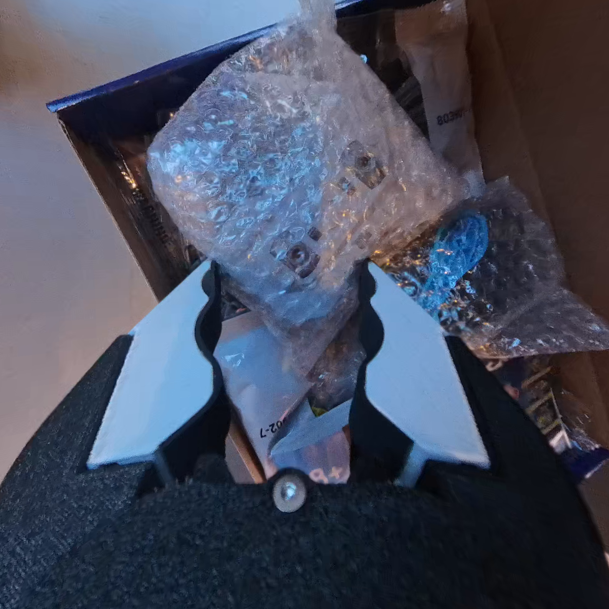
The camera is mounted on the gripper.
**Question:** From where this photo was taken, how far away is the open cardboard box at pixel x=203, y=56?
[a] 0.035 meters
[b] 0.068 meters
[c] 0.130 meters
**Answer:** [c] 0.130 meters

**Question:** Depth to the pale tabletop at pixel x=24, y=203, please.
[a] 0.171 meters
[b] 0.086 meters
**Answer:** [a] 0.171 meters

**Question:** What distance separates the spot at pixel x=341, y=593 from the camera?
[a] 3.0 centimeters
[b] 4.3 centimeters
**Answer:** [b] 4.3 centimeters

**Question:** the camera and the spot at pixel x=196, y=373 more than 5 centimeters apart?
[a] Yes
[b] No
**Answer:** [a] Yes

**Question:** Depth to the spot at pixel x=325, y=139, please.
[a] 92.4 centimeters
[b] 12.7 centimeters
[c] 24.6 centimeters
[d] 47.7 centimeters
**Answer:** [b] 12.7 centimeters

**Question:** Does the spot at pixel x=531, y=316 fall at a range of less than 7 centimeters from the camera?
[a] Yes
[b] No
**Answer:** [b] No

